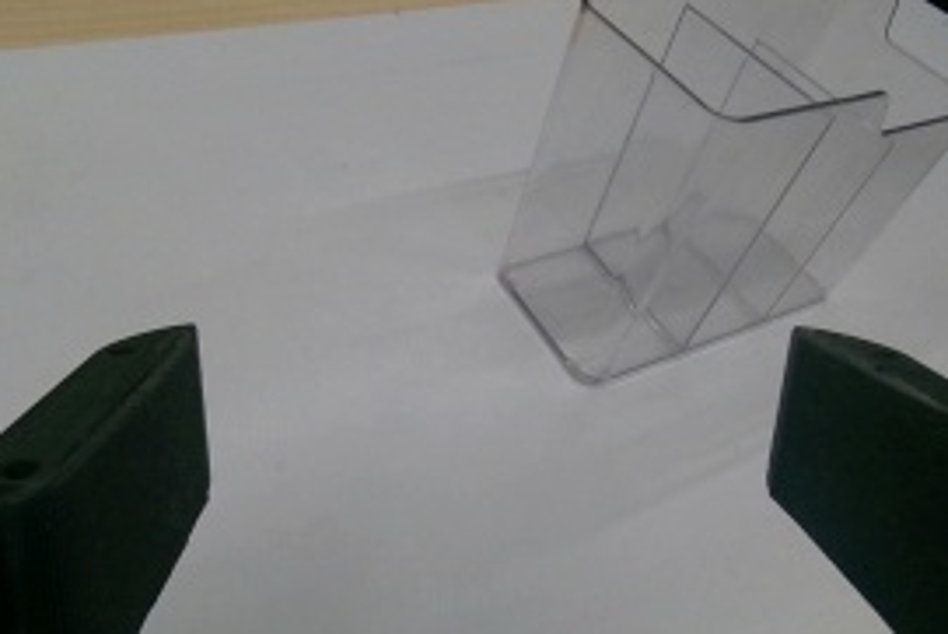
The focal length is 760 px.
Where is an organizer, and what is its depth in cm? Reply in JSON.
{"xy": [753, 127], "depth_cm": 17.8}
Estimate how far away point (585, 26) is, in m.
0.201
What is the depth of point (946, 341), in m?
0.298
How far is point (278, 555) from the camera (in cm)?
19.8
